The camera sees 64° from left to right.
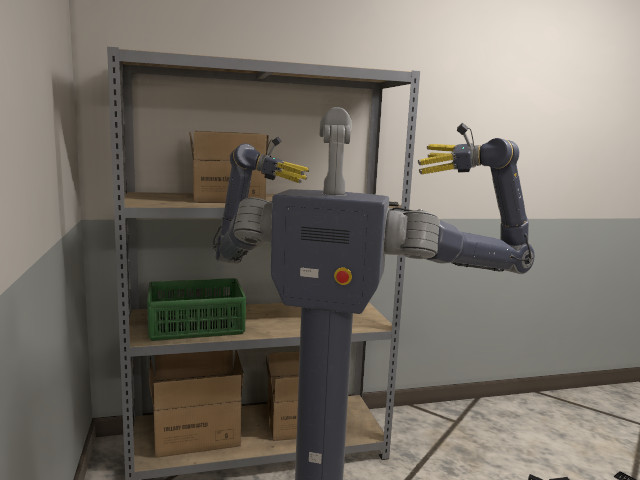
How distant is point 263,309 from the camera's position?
2535 millimetres

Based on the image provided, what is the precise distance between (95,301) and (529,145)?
2404 mm

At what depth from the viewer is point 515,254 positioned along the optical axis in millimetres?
1595

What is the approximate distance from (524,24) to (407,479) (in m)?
2.344

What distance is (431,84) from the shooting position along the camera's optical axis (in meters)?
2.617

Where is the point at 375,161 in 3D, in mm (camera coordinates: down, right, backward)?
(-399, 282, -2604)

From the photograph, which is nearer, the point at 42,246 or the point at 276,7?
the point at 42,246

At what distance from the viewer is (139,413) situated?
101.58 inches

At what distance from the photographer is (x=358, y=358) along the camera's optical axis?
9.285 ft

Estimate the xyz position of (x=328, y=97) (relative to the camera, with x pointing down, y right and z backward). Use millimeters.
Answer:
(-695, 41, -2498)

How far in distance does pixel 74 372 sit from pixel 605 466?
2511 millimetres

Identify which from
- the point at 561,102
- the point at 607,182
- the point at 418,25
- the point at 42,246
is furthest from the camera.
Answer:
the point at 607,182

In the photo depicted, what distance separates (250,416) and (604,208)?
7.759 feet

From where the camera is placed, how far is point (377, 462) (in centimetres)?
245.5

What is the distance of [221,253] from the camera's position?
6.091ft

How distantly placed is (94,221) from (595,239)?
2.796 meters

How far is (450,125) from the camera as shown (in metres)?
2.691

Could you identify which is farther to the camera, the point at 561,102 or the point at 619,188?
the point at 619,188

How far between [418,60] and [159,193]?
1.428 meters

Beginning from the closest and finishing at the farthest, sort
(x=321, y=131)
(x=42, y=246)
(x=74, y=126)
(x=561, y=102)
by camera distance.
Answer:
(x=321, y=131) < (x=42, y=246) < (x=74, y=126) < (x=561, y=102)

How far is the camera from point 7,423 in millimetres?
1342

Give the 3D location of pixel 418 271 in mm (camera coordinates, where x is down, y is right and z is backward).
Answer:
(174, 544, -2829)

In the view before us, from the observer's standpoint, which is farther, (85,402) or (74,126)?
(85,402)
